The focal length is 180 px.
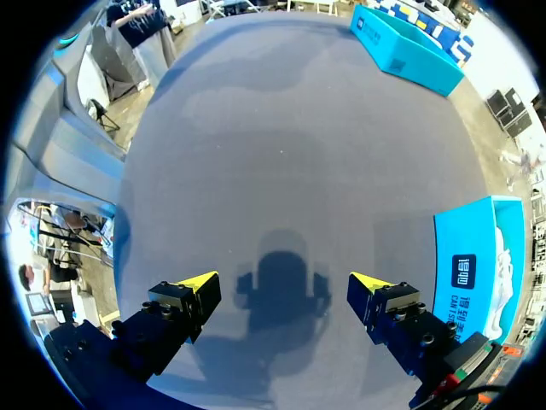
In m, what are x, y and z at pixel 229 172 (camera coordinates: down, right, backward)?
(-0.058, -0.086, -0.269)

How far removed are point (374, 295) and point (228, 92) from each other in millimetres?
408

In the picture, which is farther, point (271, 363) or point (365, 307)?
point (271, 363)

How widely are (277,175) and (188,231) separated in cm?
16.4

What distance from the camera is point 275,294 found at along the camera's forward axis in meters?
0.233

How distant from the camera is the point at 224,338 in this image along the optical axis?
0.216 metres

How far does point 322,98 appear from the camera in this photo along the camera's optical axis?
0.992 ft

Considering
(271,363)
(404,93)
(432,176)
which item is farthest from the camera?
(404,93)

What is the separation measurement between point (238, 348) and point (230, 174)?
0.908 feet

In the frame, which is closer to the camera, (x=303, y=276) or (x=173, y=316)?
(x=173, y=316)

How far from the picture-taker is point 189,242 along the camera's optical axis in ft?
0.810

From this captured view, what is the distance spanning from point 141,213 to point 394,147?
1.616 ft

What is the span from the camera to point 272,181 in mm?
266

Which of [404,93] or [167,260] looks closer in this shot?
[167,260]

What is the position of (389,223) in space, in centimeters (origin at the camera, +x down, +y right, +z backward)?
(2.1, 16.8, -25.3)

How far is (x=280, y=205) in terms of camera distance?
259 mm

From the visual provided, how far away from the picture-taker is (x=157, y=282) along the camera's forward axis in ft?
0.760

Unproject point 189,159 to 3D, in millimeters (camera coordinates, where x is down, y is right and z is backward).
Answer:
(-89, -167, -276)

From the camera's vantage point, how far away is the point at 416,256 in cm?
24.0

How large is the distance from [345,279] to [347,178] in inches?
6.03

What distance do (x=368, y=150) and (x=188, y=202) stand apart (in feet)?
1.040

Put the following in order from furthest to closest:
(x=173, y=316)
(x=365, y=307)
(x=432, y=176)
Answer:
(x=432, y=176) > (x=365, y=307) > (x=173, y=316)

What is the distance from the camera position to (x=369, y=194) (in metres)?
0.262
